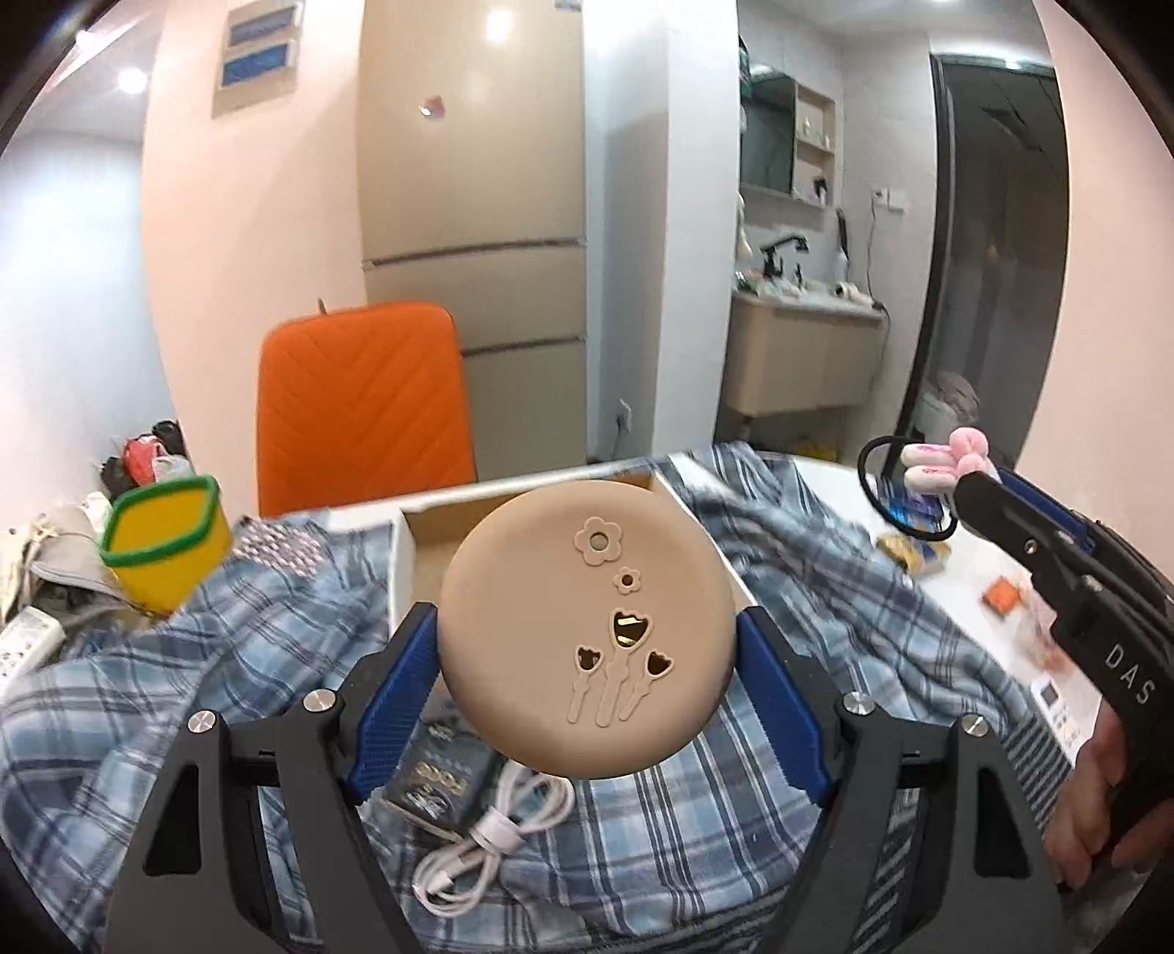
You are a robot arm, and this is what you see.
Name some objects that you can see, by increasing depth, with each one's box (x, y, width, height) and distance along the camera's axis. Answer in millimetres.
- orange chair: [257, 303, 218, 214]; 592 mm
- beige refrigerator: [358, 0, 228, 479]; 694 mm
- bathroom sink cabinet: [722, 293, 161, 125]; 1405 mm

